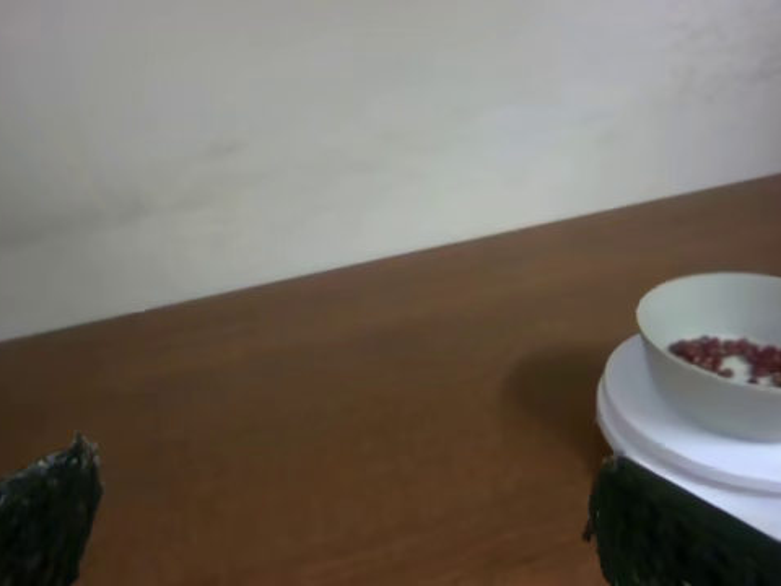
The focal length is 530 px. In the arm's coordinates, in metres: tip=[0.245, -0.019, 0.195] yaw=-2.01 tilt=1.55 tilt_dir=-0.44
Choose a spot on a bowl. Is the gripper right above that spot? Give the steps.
Bowl: pixel (760, 352)
Going straight down, the gripper lands: below the image
Gap right in the image ≈ 0.237 m
Gap up in the image ≈ 0.211 m
Image right, in the arm's axes = (cos(yaw), sin(yaw)) = (cos(-2.01), sin(-2.01)) = (-0.425, -0.905)
Image up, in the arm's axes = (-sin(yaw), cos(yaw)) = (0.905, -0.425)
Move = gap right × image right + gap up × image up = 0.237 × (-0.425, -0.905) + 0.211 × (0.905, -0.425) = (0.090, -0.304) m
Target = tip + move = (0.245, -0.019) + (0.090, -0.304) = (0.335, -0.323) m
Length of the move = √(0.090² + (-0.304)²) = 0.317 m
Lined up (within 0.02 m)? 0.317 ≥ 0.02, so no
